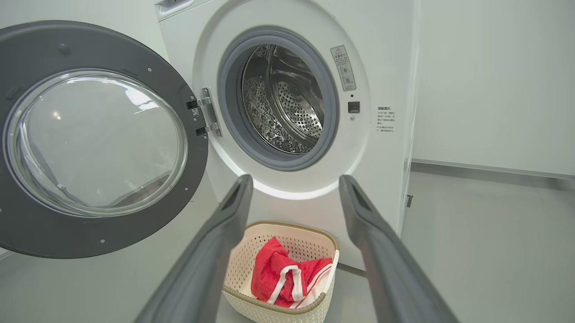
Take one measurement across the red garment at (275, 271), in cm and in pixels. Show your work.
Physical size ≈ 15.5 cm
Opposite edges: (255, 263), (312, 285)
Apparent size = √((312 − 255)² + (285 − 263)²) = 61 px
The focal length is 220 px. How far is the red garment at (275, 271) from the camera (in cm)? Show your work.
Distance from the camera = focal length × physical size ÷ apparent size = 220 × 15.5 ÷ 61 = 55.9 cm
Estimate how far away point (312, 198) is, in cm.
57.4
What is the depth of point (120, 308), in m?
0.651
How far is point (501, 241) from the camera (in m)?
0.657
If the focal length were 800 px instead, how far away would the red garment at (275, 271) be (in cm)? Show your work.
Distance from the camera = focal length × physical size ÷ apparent size = 800 × 15.5 ÷ 61 = 203.3 cm
